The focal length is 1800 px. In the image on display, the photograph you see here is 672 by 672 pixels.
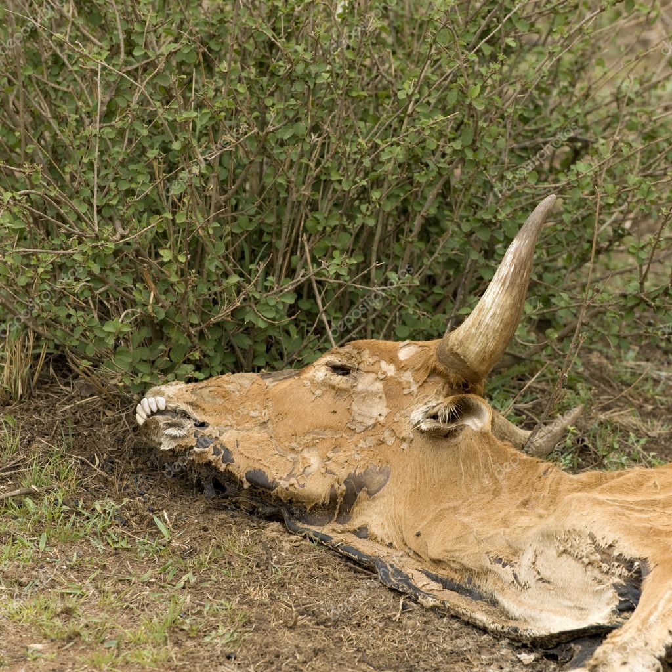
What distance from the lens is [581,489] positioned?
7.21m

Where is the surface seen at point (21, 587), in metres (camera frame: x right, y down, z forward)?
(-1.23, 0.98, 7.02)

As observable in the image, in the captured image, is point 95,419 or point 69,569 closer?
point 69,569

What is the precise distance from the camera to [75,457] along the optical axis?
8.90 metres

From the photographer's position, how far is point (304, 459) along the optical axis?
7949 mm

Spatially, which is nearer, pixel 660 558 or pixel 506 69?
pixel 660 558

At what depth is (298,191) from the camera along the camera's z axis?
30.6 ft

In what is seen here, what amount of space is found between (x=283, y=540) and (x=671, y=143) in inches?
166

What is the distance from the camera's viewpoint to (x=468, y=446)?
748 centimetres

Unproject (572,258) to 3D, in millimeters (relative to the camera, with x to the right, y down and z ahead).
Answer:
(1475, -481, 11211)

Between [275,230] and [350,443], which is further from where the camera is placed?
[275,230]

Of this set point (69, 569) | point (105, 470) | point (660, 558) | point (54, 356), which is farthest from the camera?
point (54, 356)

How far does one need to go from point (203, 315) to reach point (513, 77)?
269 cm

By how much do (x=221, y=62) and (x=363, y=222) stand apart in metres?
1.11

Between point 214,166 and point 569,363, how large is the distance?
2468 mm

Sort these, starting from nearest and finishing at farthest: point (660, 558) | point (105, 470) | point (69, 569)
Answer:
point (660, 558) → point (69, 569) → point (105, 470)

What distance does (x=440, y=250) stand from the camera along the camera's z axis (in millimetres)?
10086

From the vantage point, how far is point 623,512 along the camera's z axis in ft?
21.6

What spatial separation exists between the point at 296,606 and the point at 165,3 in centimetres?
392

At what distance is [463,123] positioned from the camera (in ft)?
31.9

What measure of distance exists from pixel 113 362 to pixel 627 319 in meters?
3.11

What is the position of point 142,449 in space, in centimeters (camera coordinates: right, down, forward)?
(-98, 57, 908)

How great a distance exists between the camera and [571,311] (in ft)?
35.9
